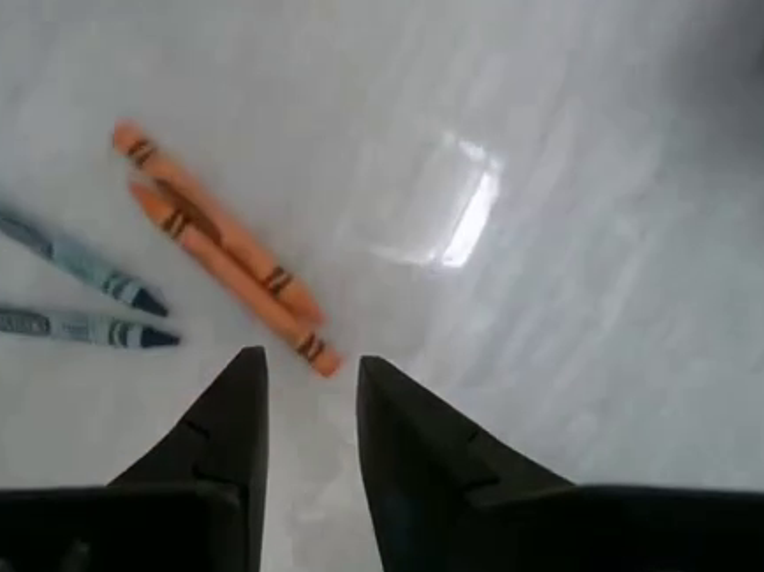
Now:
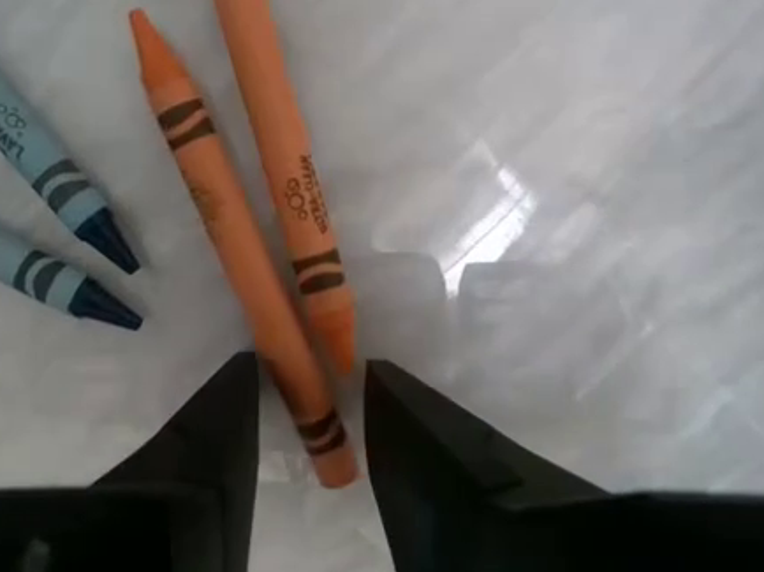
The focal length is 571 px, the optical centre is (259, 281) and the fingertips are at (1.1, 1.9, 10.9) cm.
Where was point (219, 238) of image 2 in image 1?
[216, 273]
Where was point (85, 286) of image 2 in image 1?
[145, 331]
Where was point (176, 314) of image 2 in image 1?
[197, 330]
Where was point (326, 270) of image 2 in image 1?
[281, 278]
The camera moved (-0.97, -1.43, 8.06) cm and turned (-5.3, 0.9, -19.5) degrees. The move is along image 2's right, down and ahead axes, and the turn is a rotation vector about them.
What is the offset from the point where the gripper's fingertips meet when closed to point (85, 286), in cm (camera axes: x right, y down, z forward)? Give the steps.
Same point in image 1: (145, 331)
Lens distortion: small
Corrected for the turn = (145, 331) rotated by (5.3, -0.9, 19.5) degrees = (135, 237)
Parallax in x = 135 - 85 = 50 px
Pixels from centre = 135 - 259 = -124 px
Depth = (focal length * move right - pixels from centre * move ahead) / parallax = (571 * (-0.97) - (-124) * 8.06) / 50 = (-553.87 - (-999.44)) / 50 = 445.57 / 50 = 8.9 cm
Right of the camera = (x - centre x) * depth / focal length = (85 - 259) * 8.9 / 571 = -2.7 cm
Down from the camera = (y - centre y) * depth / focal length = (286 - 281) * 8.9 / 571 = 0.1 cm
Offset = (right, down, depth) - fingertips = (-2.7, 0.1, 8.9) - (1.1, 1.9, 10.9) = (-3.8, -1.8, -2.0) cm
Would closing now pinch that exact spot? no
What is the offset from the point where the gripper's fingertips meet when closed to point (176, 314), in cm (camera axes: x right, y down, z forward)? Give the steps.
Same point in image 1: (197, 330)
Lens distortion: small
Corrected for the turn = (197, 330) rotated by (5.3, -0.9, 19.5) degrees = (184, 253)
Parallax in y = 253 - 314 = -61 px
Pixels from centre = 253 - 281 = -28 px
Depth = (focal length * move down - pixels from centre * move ahead) / parallax = (571 * (-1.43) - (-28) * 8.06) / (-61) = (-816.53 - (-225.68)) / (-61) = -590.85 / (-61) = 9.7 cm
Right of the camera = (x - centre x) * depth / focal length = (176 - 259) * 9.7 / 571 = -1.4 cm
Down from the camera = (y - centre y) * depth / focal length = (314 - 281) * 9.7 / 571 = 0.6 cm
Offset = (right, down, depth) - fingertips = (-1.4, 0.6, 9.7) - (1.1, 1.9, 10.9) = (-2.5, -1.3, -1.2) cm
Would closing now pinch that exact spot? maybe
